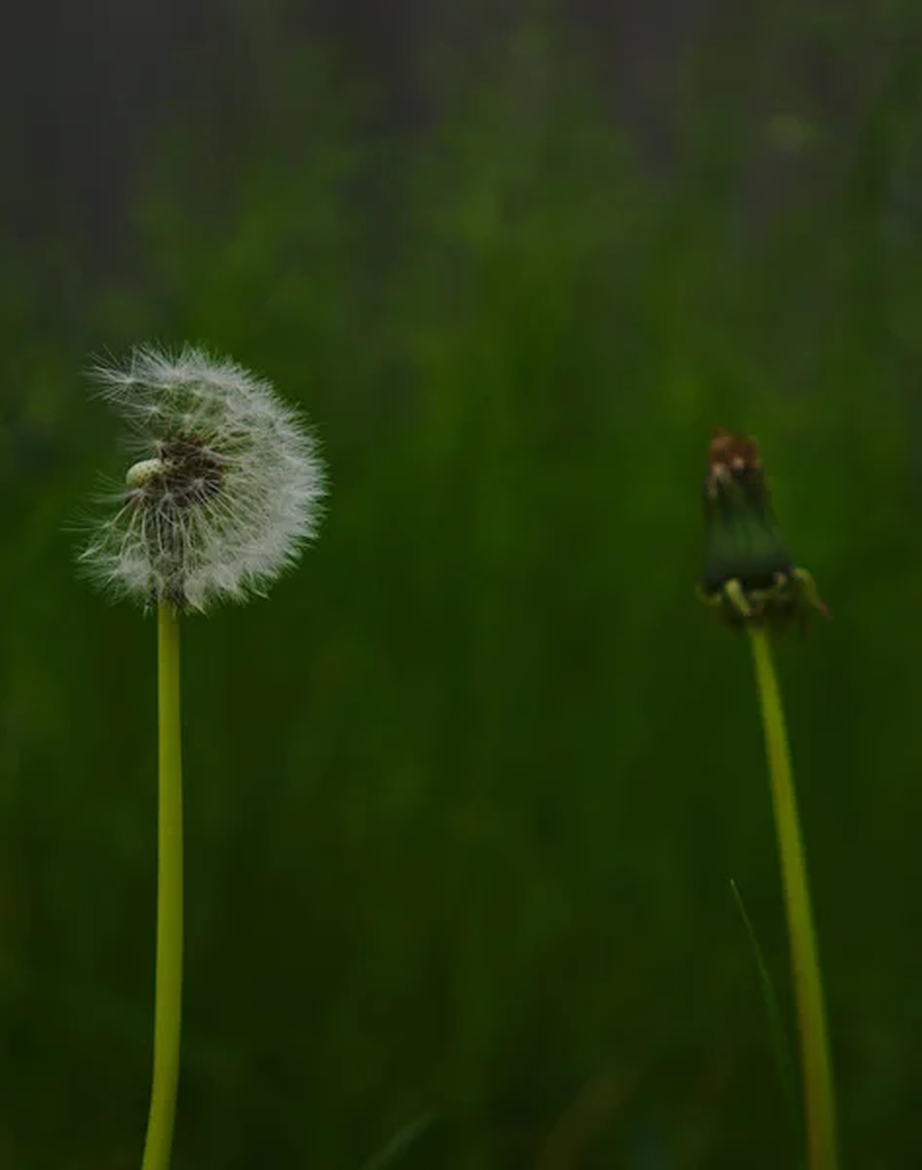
1. How far back from the lens is the thin curved stem at [166, 899]?
Options: 39.2 centimeters | 67.4 centimeters
39.2 centimeters
2. For this image, determine the depth of the dandelion seed.
Options: 20.5 centimeters | 86.9 centimeters | 42.2 centimeters | 10.0 centimeters
42.2 centimeters
3. How far from the dandelion seed at [203, 482] is the spot at pixel [160, 502]?
0.8 centimeters
4. What distance separates the spot at pixel [248, 459] from the camera?
Options: 43.3 centimeters | 104.4 centimeters | 67.2 centimeters | 162.1 centimeters
43.3 centimeters
